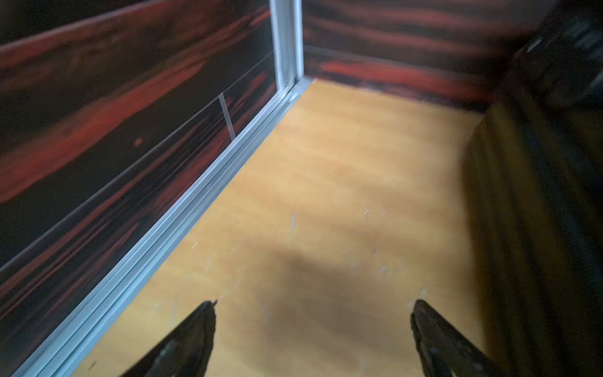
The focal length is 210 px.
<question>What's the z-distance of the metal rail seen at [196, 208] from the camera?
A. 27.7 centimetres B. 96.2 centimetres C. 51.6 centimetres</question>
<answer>A.</answer>
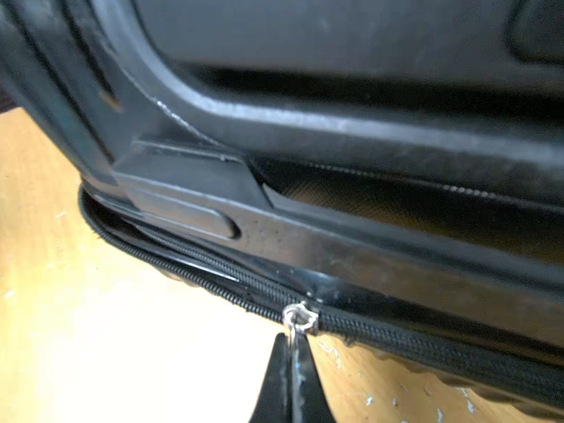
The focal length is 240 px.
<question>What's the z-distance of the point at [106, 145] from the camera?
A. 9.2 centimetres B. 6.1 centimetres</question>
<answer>A.</answer>
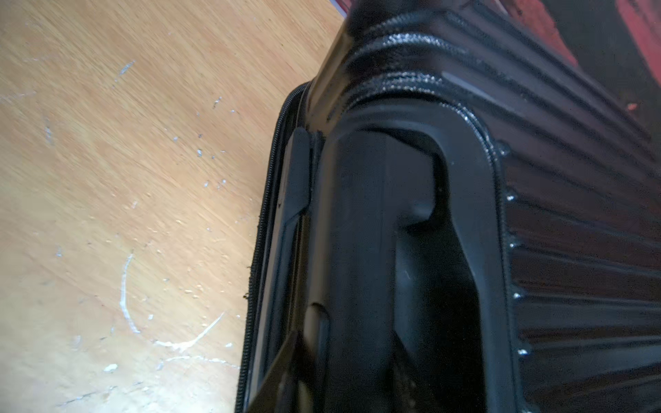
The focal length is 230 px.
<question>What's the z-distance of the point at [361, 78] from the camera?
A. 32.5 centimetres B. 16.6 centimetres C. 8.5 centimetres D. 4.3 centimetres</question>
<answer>C.</answer>
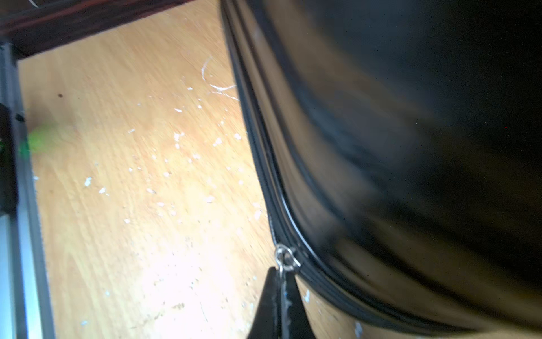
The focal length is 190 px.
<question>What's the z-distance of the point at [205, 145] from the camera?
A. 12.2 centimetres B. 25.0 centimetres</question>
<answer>B.</answer>
